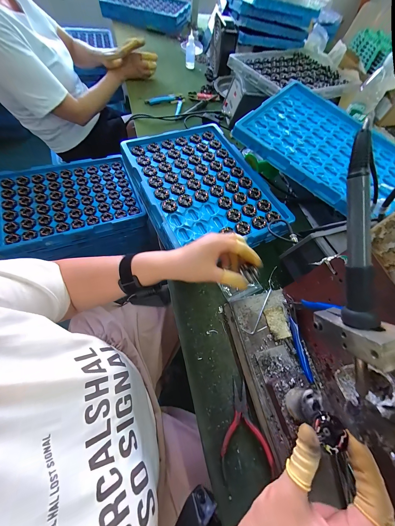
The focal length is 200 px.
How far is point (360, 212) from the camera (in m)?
0.136
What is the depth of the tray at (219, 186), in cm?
46.8
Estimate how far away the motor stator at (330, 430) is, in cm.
18.9
